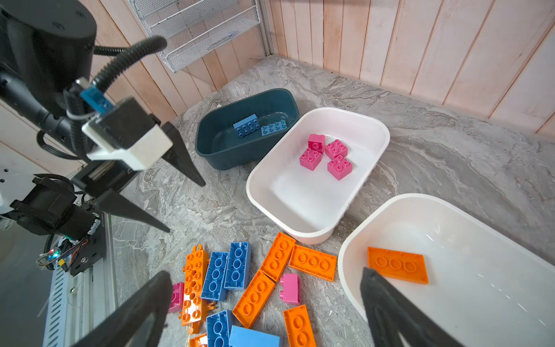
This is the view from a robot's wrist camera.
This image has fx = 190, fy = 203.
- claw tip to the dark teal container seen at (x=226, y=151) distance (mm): 330
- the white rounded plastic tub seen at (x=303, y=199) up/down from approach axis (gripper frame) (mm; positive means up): -121
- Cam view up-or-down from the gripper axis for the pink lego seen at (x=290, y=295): down
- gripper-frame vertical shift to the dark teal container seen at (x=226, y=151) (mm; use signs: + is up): -61
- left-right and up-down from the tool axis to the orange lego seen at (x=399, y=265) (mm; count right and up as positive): [178, -129]
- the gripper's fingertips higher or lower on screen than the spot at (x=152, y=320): higher
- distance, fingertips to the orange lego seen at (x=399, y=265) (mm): 245
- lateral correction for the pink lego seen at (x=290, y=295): right
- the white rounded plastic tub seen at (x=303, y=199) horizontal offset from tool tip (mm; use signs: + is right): 76
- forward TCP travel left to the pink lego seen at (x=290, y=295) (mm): 94
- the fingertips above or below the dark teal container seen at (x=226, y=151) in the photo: below
